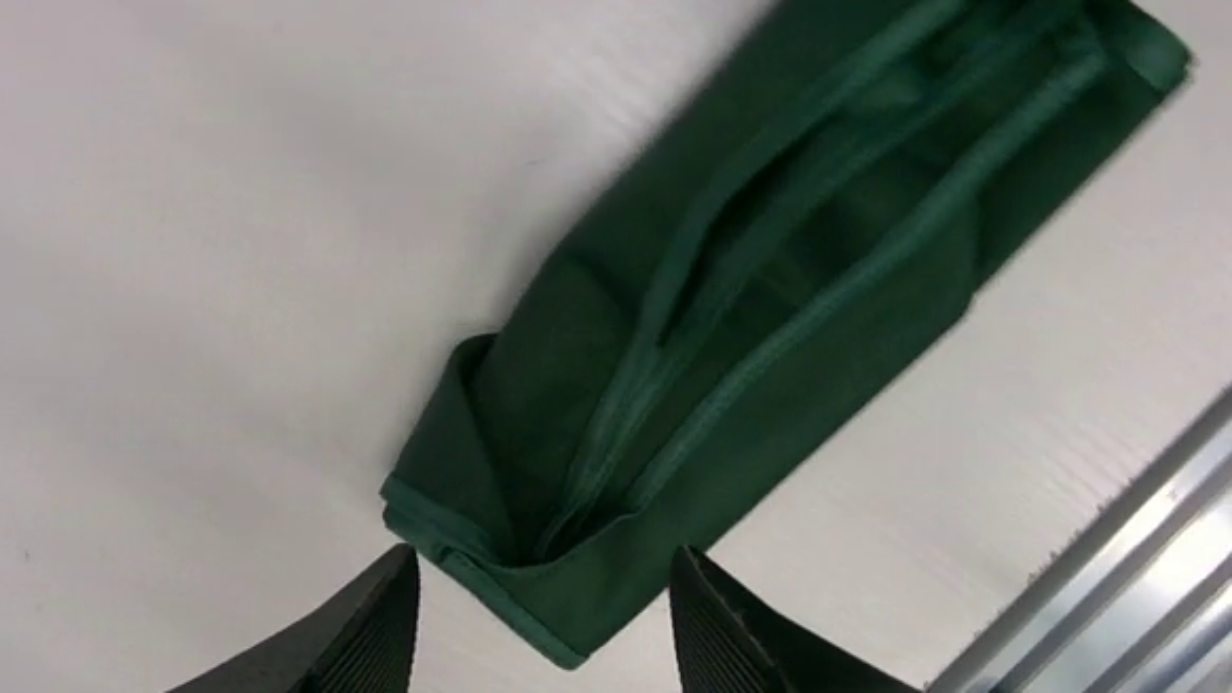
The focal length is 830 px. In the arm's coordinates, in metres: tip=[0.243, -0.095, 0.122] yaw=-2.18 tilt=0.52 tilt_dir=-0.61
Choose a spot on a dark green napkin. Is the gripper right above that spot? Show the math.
Dark green napkin: pixel (823, 208)
Where the gripper would land: (543, 411)
Gap right in the image ≈ 0.075 m
Gap up in the image ≈ 0.057 m
Image right, in the arm's axes = (cos(yaw), sin(yaw)) = (cos(-2.18), sin(-2.18)) = (-0.572, -0.820)
Image up, in the arm's axes = (-sin(yaw), cos(yaw)) = (0.820, -0.572)
Move = gap right × image right + gap up × image up = 0.075 × (-0.572, -0.820) + 0.057 × (0.820, -0.572) = (0.004, -0.094) m
Target = tip + move = (0.243, -0.095) + (0.004, -0.094) = (0.247, -0.189) m
Distance to move = √(0.004² + (-0.094)²) = 0.094 m
Lined up (within 0.02 m)? 0.094 ≥ 0.02, so no
